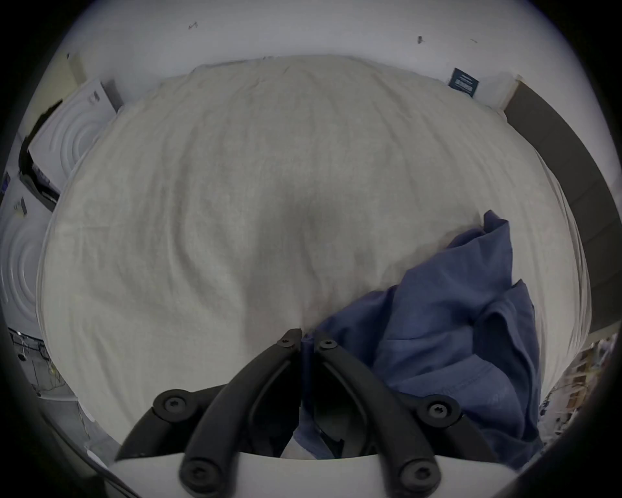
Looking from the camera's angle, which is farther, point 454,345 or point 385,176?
point 385,176

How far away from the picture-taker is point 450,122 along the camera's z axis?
0.239 meters

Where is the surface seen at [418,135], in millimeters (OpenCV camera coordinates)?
(153, -164, 201)

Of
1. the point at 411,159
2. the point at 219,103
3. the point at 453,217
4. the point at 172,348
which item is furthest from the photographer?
the point at 219,103

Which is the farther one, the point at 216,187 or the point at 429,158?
the point at 429,158

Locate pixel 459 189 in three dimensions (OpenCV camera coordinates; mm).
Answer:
(181, -74, 170)

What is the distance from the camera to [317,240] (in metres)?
0.140

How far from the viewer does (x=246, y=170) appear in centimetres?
16.4

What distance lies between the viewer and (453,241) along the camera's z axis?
0.472 feet

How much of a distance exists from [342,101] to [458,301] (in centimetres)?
30.3

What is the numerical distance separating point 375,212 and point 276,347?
12.8 centimetres

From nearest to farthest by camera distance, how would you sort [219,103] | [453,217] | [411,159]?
1. [453,217]
2. [411,159]
3. [219,103]

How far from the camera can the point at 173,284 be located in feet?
0.410

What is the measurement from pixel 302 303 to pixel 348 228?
68 millimetres

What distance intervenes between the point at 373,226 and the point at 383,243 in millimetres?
17

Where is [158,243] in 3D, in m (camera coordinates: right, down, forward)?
(-0.145, -0.006, 0.137)

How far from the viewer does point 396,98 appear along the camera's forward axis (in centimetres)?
25.1

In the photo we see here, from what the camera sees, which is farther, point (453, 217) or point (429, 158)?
point (429, 158)

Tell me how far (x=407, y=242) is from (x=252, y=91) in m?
0.355

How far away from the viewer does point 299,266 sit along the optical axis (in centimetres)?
13.3

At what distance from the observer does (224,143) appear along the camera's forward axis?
0.181 meters

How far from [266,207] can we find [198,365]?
0.139 metres

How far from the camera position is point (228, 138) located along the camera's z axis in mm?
185
